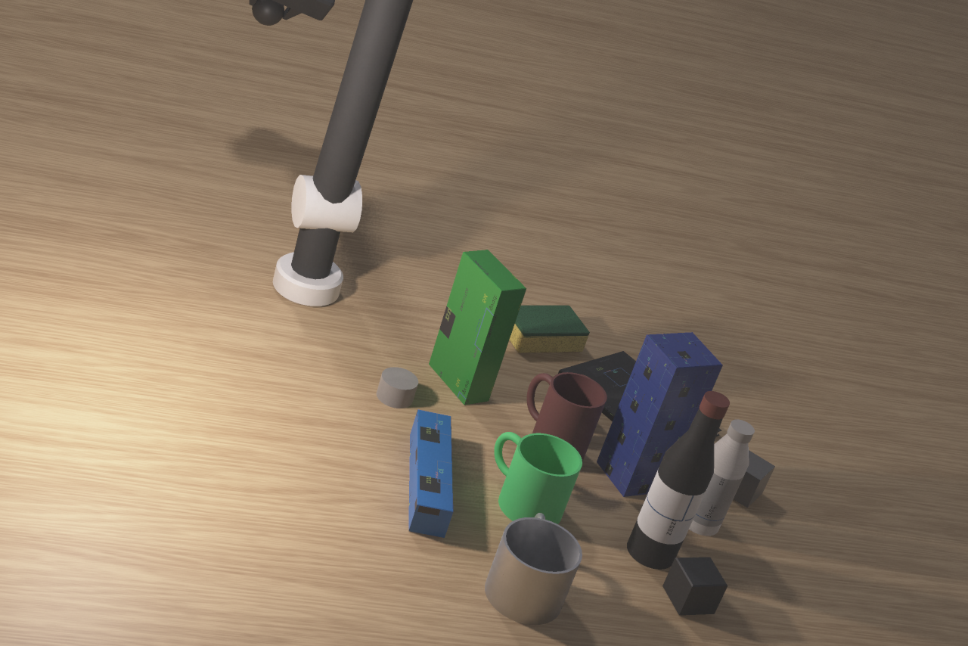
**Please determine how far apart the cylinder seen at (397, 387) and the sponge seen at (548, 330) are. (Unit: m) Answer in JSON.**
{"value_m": 0.30}

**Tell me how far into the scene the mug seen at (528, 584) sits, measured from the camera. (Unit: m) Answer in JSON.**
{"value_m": 1.59}

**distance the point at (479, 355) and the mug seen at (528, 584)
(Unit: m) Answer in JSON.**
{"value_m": 0.39}

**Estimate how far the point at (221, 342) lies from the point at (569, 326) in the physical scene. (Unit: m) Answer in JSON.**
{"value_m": 0.50}

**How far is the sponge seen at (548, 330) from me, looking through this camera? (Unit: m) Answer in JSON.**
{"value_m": 2.08}

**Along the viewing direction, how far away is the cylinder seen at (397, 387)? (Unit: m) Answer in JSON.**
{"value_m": 1.87}

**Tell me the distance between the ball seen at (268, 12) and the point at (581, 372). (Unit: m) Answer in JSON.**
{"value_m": 0.77}

